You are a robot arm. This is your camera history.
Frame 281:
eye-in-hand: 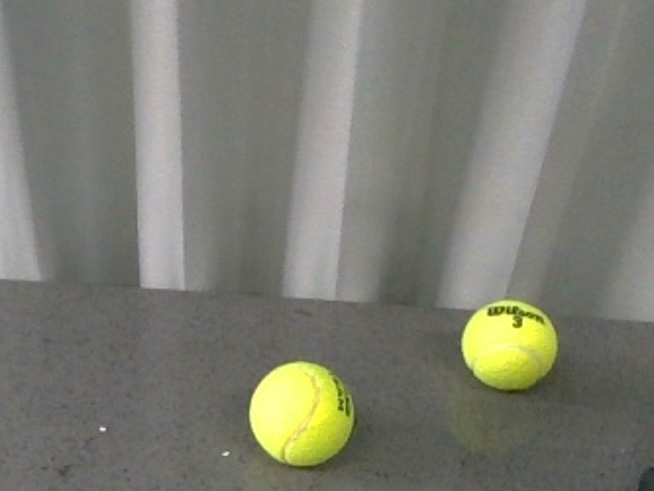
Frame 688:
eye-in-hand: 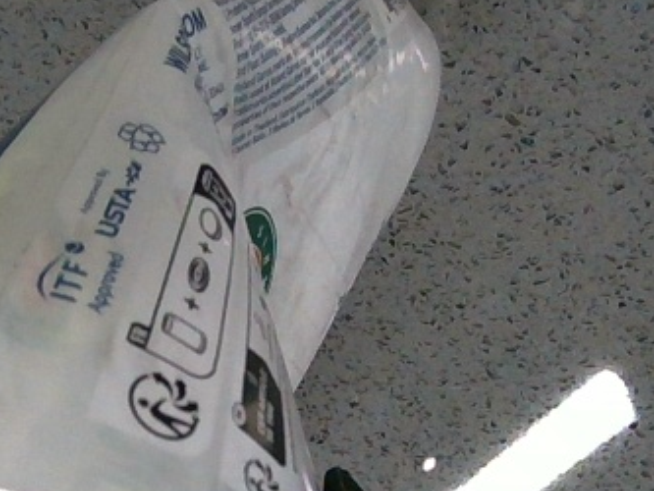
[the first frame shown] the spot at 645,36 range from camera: 64.3 cm
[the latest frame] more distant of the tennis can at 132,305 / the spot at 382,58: The spot at 382,58
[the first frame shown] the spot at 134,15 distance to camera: 59.6 cm
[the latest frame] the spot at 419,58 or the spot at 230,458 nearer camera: The spot at 230,458
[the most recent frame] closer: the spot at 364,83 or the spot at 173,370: The spot at 173,370
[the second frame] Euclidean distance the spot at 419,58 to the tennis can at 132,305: 15.8 cm
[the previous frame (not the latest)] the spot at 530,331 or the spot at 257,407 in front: The spot at 257,407
